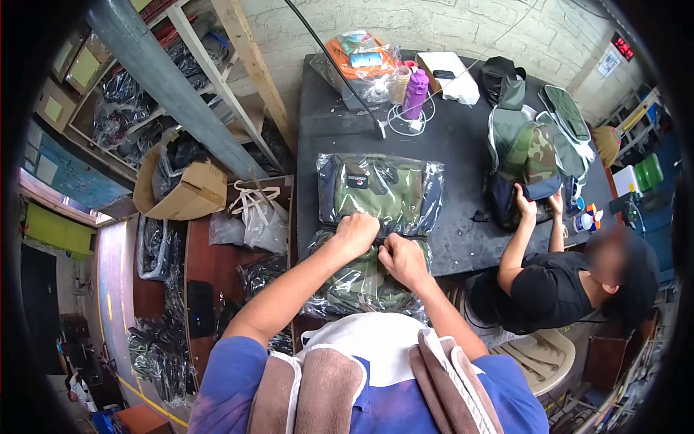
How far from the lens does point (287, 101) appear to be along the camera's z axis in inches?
51.78

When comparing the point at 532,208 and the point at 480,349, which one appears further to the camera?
the point at 532,208

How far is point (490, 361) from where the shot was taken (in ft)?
0.969

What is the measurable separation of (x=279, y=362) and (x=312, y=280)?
0.601 ft

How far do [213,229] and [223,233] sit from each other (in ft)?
0.237

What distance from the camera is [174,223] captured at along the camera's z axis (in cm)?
108.2

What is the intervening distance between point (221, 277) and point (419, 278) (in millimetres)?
1207

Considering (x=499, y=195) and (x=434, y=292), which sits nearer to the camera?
(x=434, y=292)

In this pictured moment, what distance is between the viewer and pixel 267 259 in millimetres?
1363

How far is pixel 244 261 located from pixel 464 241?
4.369 ft

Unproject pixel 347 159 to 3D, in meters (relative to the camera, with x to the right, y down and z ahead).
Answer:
(-0.010, -0.186, 0.593)

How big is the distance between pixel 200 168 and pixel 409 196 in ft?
2.512

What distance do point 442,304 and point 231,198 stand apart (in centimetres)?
105.8

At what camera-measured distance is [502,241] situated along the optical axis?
683 mm

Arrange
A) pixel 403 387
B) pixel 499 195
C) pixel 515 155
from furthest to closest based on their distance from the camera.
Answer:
pixel 499 195, pixel 515 155, pixel 403 387

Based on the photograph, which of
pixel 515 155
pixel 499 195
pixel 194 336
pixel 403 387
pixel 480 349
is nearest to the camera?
pixel 403 387

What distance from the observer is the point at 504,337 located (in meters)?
0.695

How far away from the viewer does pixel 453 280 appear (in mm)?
1008

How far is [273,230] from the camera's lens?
112.5 centimetres

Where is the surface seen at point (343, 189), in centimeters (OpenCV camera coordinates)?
(-1.9, -9.9, 58.2)

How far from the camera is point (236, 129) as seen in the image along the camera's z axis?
3.868 feet

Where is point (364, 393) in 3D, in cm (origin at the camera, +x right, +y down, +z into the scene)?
(1.6, 18.9, 19.8)

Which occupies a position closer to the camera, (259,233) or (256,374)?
(256,374)
